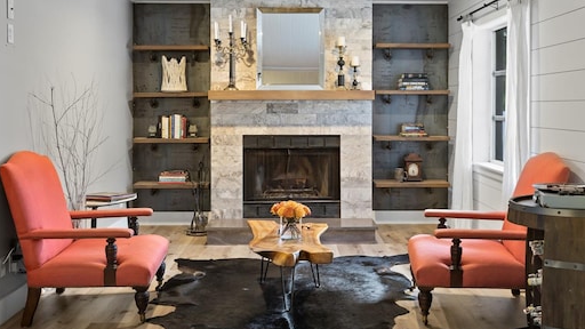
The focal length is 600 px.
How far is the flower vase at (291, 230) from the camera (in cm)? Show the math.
Endpoints: (278, 229), (301, 229)
Physical size ≈ 15.9 cm
Size in the image = 301 - 278 = 23 px
Depth = focal length × physical size / size in the image = 600 × 15.9 / 23 = 414.8 cm
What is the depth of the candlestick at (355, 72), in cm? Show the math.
Endpoints: (354, 55), (354, 89)
Physical size ≈ 35.7 cm
Size in the image = 89 - 55 = 34 px
Depth = focal length × physical size / size in the image = 600 × 35.7 / 34 = 630.0 cm
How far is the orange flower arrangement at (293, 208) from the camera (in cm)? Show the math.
Endpoints: (271, 208), (311, 211)
Physical size ≈ 27.5 cm
Size in the image = √((311 - 271)² + (211 - 208)²) = 40 px
Depth = focal length × physical size / size in the image = 600 × 27.5 / 40 = 412.5 cm
